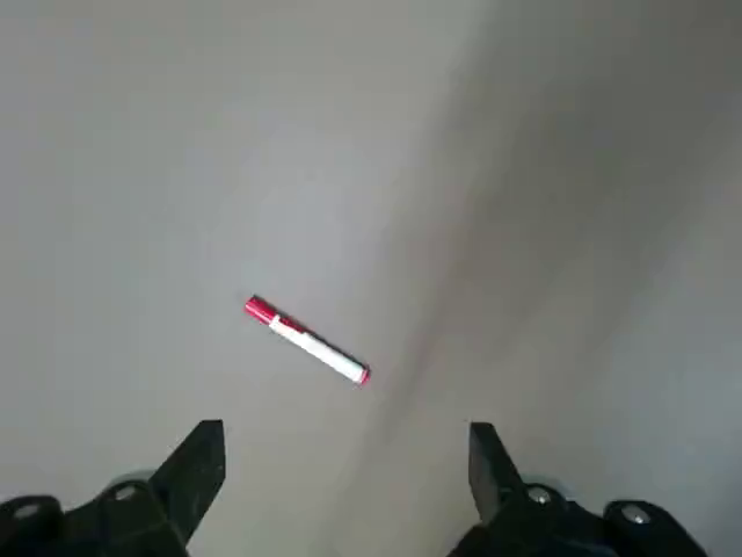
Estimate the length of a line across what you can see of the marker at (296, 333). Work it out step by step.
Actual span ~ 13.9 cm
Edges: (247, 301), (366, 379)
Span in pixels = sqrt((366 - 247)**2 + (379 - 301)**2) = 142 px
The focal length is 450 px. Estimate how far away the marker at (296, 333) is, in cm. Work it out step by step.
Distance from the camera = focal length * actual span / span in pixels = 450 * 13.9 / 142 = 44.0 cm
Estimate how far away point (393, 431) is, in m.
0.47
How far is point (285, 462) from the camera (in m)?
0.48
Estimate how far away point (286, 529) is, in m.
0.51
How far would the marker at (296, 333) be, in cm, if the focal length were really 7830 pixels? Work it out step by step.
Distance from the camera = focal length * actual span / span in pixels = 7830 * 13.9 / 142 = 766.5 cm
